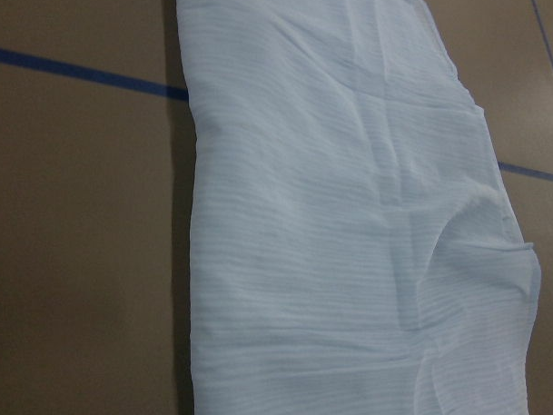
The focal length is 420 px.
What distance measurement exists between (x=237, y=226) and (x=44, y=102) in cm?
13.9

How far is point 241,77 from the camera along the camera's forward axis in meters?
0.313

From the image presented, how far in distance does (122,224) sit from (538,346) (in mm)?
414

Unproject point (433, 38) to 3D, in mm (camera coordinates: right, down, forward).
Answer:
(183, -197, 491)

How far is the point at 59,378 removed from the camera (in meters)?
0.215

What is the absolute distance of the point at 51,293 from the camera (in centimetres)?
22.5

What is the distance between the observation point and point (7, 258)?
220 millimetres

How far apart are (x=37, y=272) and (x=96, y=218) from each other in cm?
4.2

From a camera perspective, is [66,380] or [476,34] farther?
[476,34]

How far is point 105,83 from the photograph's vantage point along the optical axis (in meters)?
0.275

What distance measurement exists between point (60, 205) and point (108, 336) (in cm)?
7.8

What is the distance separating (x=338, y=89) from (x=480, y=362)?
272 mm

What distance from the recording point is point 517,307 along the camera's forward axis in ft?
1.371

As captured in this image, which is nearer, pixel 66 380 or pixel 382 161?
pixel 66 380

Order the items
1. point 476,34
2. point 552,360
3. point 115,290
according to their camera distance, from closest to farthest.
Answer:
point 115,290 < point 552,360 < point 476,34

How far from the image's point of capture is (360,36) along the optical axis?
42.4cm

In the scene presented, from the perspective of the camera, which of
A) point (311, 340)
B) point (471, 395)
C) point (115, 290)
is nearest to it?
point (115, 290)

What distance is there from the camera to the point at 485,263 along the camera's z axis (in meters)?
0.411

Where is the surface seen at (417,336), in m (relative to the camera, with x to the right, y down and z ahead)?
(0.112, 0.102, 0.335)

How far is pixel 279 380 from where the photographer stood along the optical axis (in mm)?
267

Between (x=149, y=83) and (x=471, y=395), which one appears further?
(x=471, y=395)

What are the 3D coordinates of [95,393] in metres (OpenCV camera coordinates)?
(-0.095, 0.097, 0.221)

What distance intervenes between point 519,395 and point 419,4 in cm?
43.0
